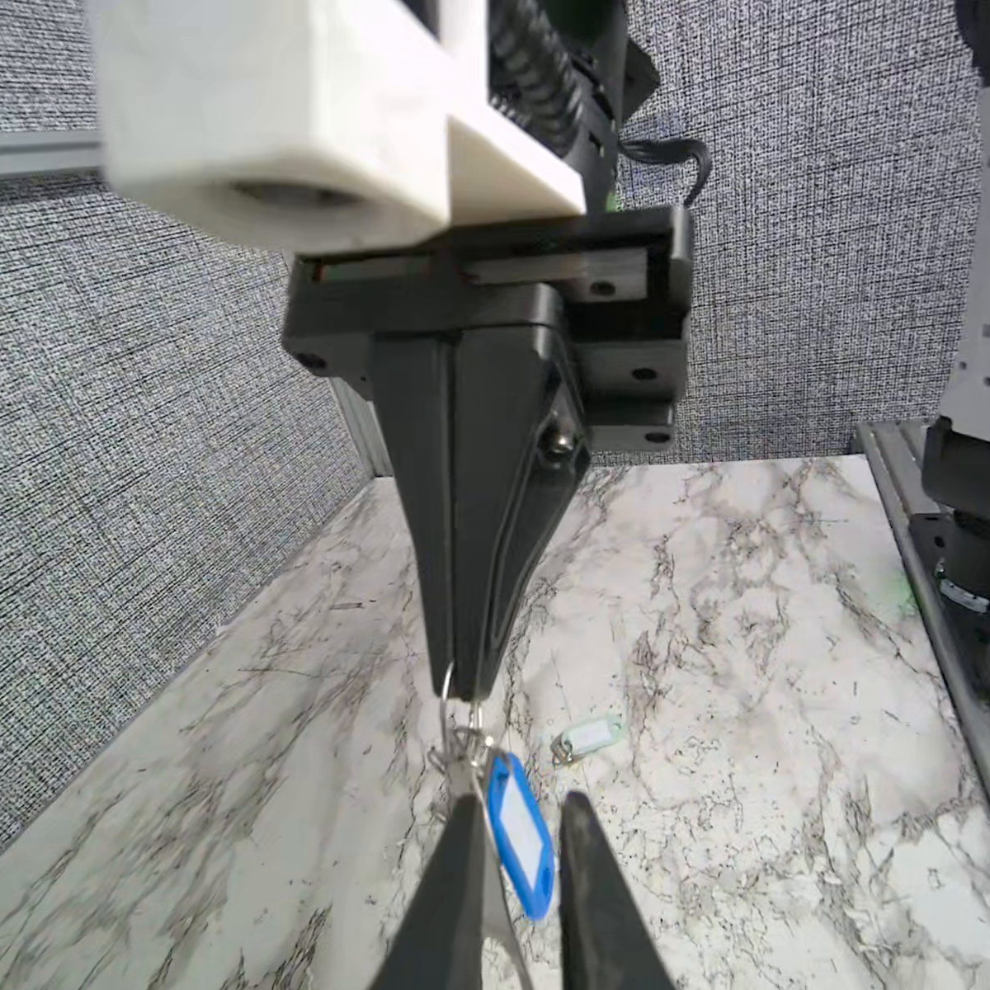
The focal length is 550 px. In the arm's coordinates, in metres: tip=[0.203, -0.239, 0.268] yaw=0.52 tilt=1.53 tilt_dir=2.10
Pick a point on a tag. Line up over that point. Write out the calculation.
Tag: pixel (522, 836)
Where the gripper would land: (510, 828)
Gap right in the picture ~ -0.009 m (measured parallel to the ground, though from here the point appears right of the landing spot)
Gap up in the picture ~ 0.033 m
Picture right, in the arm's axes = (cos(yaw), sin(yaw)) = (cos(0.52), sin(0.52)) = (0.868, 0.497)
Picture up, in the arm's axes = (-sin(yaw), cos(yaw)) = (-0.497, 0.868)
Move = gap right * picture right + gap up * picture up = -0.009 * (0.868, 0.497) + 0.033 * (-0.497, 0.868) = (-0.024, 0.024) m
Goal = tip + move = (0.203, -0.239) + (-0.024, 0.024) = (0.179, -0.215) m
Length of the move = sqrt((-0.024)**2 + 0.024**2) = 0.034 m
Lined up before the move (within 0.02 m)? 0.034 >= 0.02, so no
